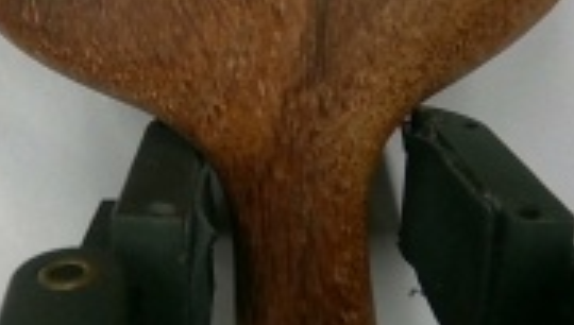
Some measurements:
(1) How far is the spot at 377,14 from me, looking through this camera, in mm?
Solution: 78 millimetres
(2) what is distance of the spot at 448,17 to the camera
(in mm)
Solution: 80 millimetres
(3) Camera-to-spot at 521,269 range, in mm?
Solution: 70 millimetres
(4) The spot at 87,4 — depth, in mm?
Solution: 70 millimetres
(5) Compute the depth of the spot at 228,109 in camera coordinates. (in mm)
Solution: 72 millimetres
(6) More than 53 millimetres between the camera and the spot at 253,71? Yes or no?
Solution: yes
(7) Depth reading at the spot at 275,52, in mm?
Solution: 77 millimetres
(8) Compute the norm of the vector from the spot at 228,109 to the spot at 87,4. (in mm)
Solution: 18 millimetres
